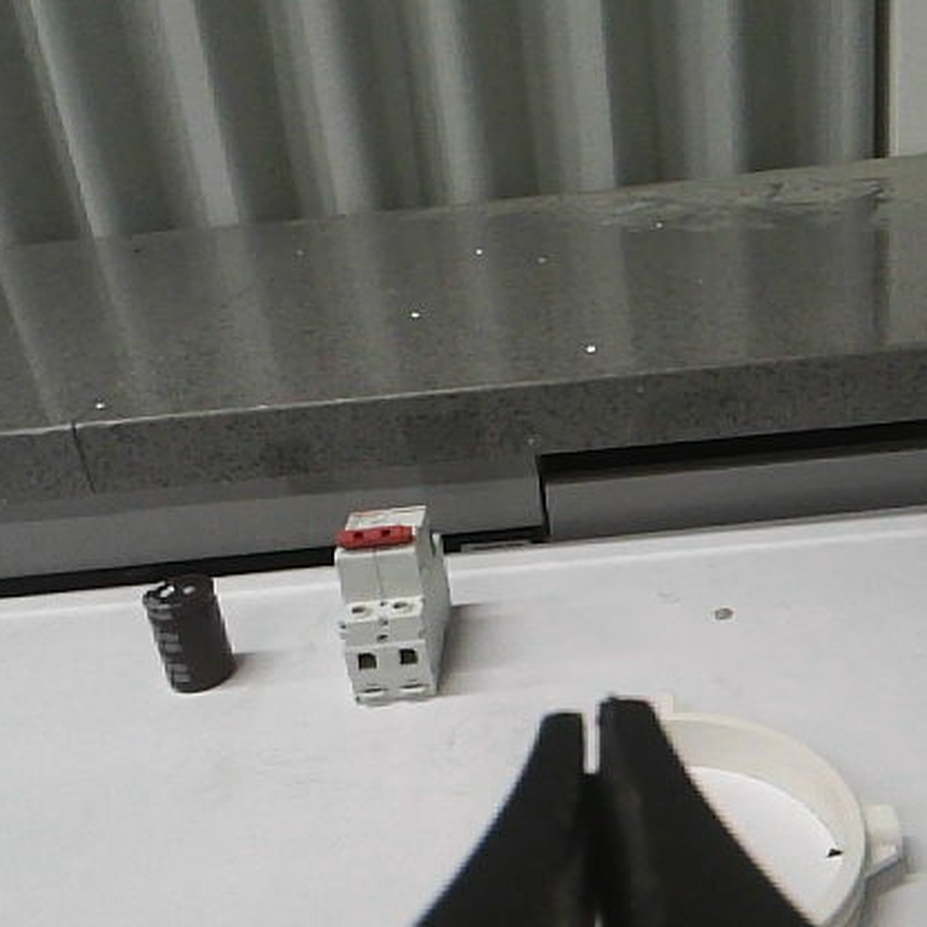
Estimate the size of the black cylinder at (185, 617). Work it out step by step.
Actual size ≈ 5.2 cm
Opposite edges: (173, 578), (207, 686)
Size in pixels = √((207 − 173)² + (686 − 578)²) = 113 px
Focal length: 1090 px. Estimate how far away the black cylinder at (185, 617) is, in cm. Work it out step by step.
Depth = focal length × actual size ÷ size in pixels = 1090 × 5.2 ÷ 113 = 50.2 cm
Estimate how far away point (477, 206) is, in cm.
105.2
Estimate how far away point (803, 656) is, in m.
0.478
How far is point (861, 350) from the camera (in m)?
0.542
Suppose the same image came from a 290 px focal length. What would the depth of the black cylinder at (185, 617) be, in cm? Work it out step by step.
Depth = focal length × actual size ÷ size in pixels = 290 × 5.2 ÷ 113 = 13.3 cm
